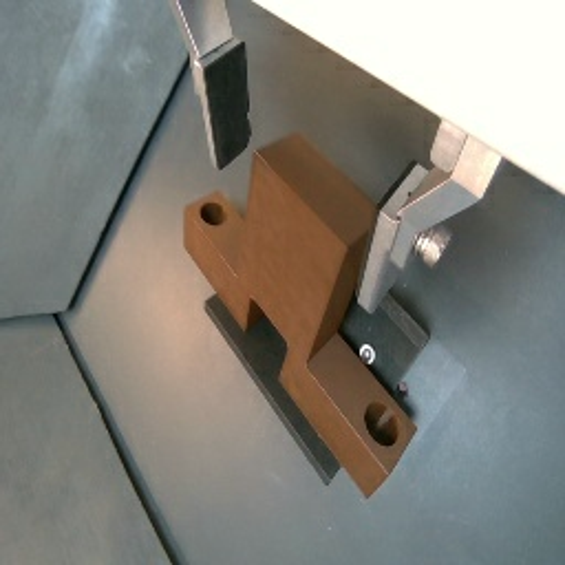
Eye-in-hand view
<question>what depth is the spot at <265, 246> at
I need it in centimetres.</question>
<answer>About 18.4cm from the camera.</answer>
<question>i need the depth for the spot at <82, 221>
I need it in centimetres.</question>
<answer>32.9cm, roughly.</answer>
<question>For the log: distance between the spot at <98, 82> and the spot at <56, 23>? I need it in centimetres.</question>
<answer>I'd say 4.3cm.</answer>
<question>Distance between the spot at <237, 510> and the spot at <279, 340> please
I need it in centimetres.</question>
<answer>Looks like 10.8cm.</answer>
<question>What's farther from the viewpoint: the spot at <56, 23> or the spot at <60, 387>?</question>
<answer>The spot at <60, 387>, it's more distant.</answer>
<question>Depth reading at the spot at <279, 340>? I need it in centimetres.</question>
<answer>Depth: 23.6cm.</answer>
<question>For the log: distance between the spot at <60, 387> and the spot at <265, 246>? I need it in centimetres.</question>
<answer>I'd say 26.3cm.</answer>
<question>From the camera, how far is the spot at <237, 510>? I need it in centimetres.</question>
<answer>It's 26.1cm away.</answer>
